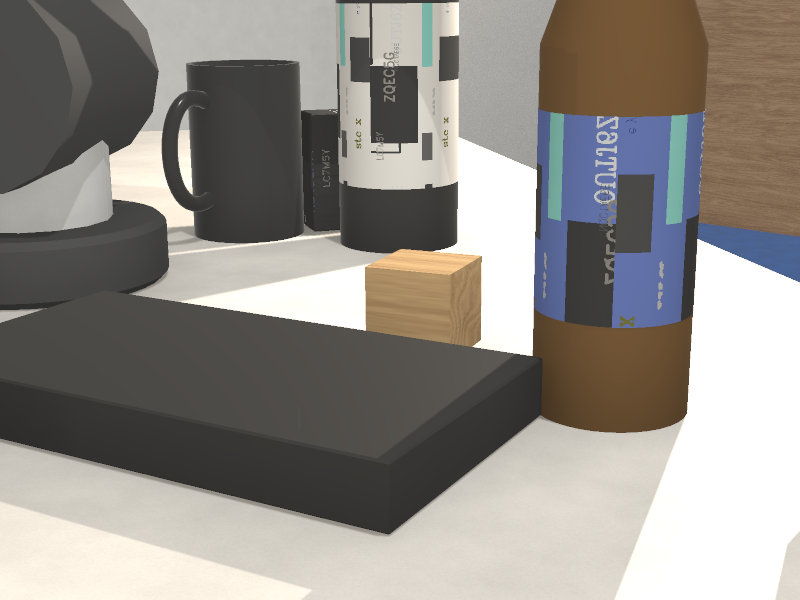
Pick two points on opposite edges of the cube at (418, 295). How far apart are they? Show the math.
Physical size ≈ 5.5 cm
Opposite edges: (365, 291), (480, 301)
Size in pixels = √((480 − 365)² + (301 − 291)²) = 115 px
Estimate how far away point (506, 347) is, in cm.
53.4
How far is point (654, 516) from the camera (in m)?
0.36
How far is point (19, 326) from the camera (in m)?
0.49
